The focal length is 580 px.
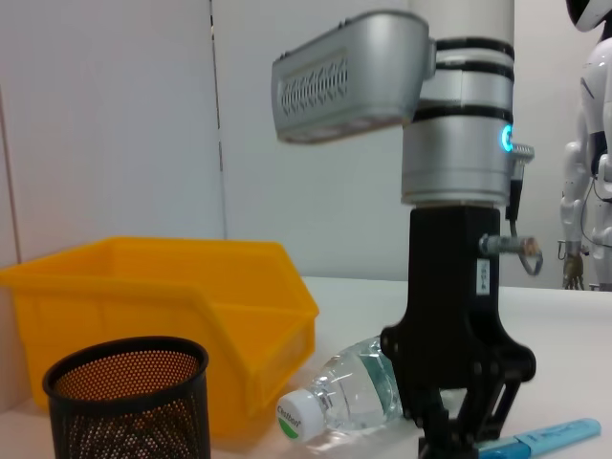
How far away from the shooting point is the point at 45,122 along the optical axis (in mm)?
521

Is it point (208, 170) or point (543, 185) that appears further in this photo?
point (543, 185)

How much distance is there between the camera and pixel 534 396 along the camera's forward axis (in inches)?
18.72

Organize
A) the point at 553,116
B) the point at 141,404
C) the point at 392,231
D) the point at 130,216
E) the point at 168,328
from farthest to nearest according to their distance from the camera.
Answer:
the point at 553,116 → the point at 392,231 → the point at 130,216 → the point at 168,328 → the point at 141,404

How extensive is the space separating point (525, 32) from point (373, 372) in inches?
80.98

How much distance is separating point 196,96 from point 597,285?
1563 millimetres

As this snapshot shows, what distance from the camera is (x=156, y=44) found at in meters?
0.692

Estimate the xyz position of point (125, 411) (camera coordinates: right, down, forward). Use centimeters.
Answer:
(-8.0, 8.3, 27.1)

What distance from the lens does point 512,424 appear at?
43.5cm

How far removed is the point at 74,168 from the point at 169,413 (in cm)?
34.9

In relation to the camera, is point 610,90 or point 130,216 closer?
point 130,216

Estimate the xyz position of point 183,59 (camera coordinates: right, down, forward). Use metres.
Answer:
(-0.149, -0.222, 0.753)

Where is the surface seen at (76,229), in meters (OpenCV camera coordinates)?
(-0.214, -0.002, 0.564)

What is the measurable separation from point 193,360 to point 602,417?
312 mm

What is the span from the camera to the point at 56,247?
0.538m

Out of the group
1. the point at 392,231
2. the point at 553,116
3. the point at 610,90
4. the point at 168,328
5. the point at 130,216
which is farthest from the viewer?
the point at 553,116

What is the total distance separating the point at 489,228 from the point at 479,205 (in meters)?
0.012

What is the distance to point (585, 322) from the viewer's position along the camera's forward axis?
0.633m

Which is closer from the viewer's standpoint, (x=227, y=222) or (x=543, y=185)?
(x=227, y=222)

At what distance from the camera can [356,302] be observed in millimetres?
735

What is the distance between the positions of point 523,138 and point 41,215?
202.7 cm

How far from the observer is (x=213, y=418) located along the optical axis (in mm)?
412

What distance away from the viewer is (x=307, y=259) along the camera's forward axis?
872mm
